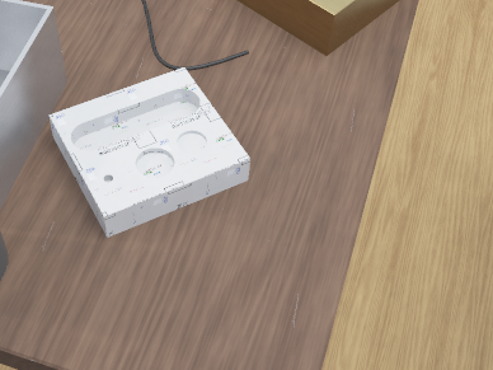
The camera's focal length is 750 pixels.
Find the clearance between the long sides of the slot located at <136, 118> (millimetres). 31 millimeters.
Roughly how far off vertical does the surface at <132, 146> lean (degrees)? 90°.
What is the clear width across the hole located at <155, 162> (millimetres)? 30 millimeters.
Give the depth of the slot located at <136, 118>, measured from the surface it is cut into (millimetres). 15 millimeters.
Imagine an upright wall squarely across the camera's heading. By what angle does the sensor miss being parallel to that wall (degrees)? 52°.
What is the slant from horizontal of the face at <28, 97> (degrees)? 90°.
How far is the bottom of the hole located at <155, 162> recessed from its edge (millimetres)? 6 millimeters.
